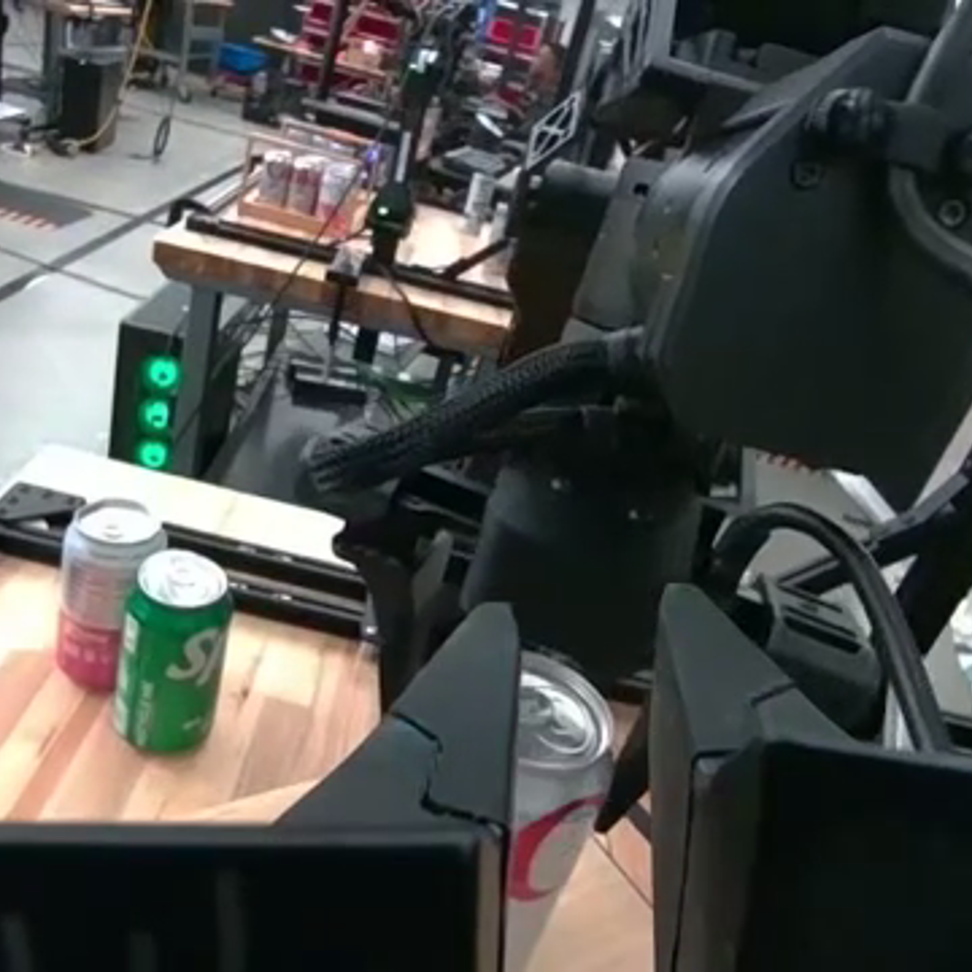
To sit at the horizontal centre of the frame, the silver can at (279, 160) should move right.
Left/right direction to push the Diet Coke can at (560, 814) to the green can at (176, 622): left.
Compared with the green can at (176, 622), the silver can at (279, 160) is, in distance from the camera, farther.
The vertical direction in the picture that takes the green can at (176, 622) to the silver can at (279, 160) is up.
The Diet Coke can at (560, 814) is the target; the vertical direction the silver can at (279, 160) needs to travel in the image is down.
